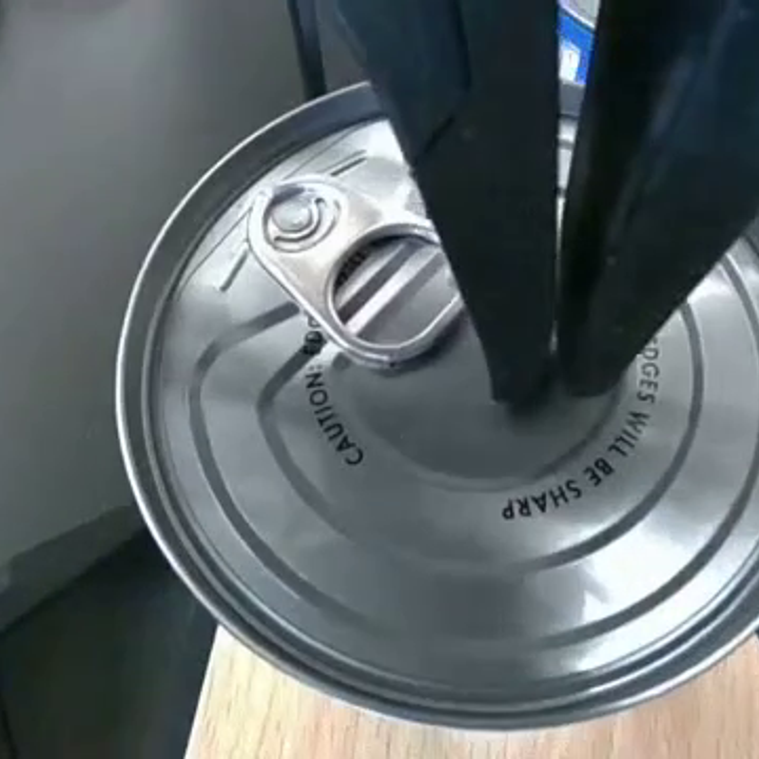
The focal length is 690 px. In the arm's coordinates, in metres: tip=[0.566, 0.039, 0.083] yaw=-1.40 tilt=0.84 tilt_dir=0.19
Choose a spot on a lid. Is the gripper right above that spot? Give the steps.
Lid: at (572, 456)
Spot straight below the gripper: (469, 505)
Error right in the image ≈ 0.011 m
Error up in the image ≈ -0.003 m
Image right, in the arm's axes = (cos(yaw), sin(yaw)) = (cos(-1.40), sin(-1.40)) = (0.170, -0.985)
Image up, in the arm's axes = (-sin(yaw), cos(yaw)) = (0.985, 0.170)
Move = error right · image right + error up · image up = 0.011 · (0.170, -0.985) + (-0.003) · (0.985, 0.170) = (-0.001, -0.011) m
New position = tip + move = (0.566, 0.039) + (-0.001, -0.011) = (0.565, 0.028) m
Length of the move = √((-0.001)² + (-0.011)²) = 0.011 m
Lined up (within 0.02 m)? 0.011 < 0.02, so yes
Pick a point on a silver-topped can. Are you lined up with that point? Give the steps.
Silver-topped can: at (357, 526)
Spot straight below the gripper: (469, 505)
Error right in the image ≈ -0.015 m
Error up in the image ≈ -0.011 m
Image right, in the arm's axes = (cos(yaw), sin(yaw)) = (cos(-1.40), sin(-1.40)) = (0.170, -0.985)
Image up, in the arm's axes = (-sin(yaw), cos(yaw)) = (0.985, 0.170)
Move = error right · image right + error up · image up = -0.015 · (0.170, -0.985) + (-0.011) · (0.985, 0.170) = (-0.013, 0.013) m
New position = tip + move = (0.566, 0.039) + (-0.013, 0.013) = (0.553, 0.052) m
Length of the move = √((-0.013)² + 0.013²) = 0.018 m
Lined up (within 0.02 m)? 0.018 < 0.02, so yes
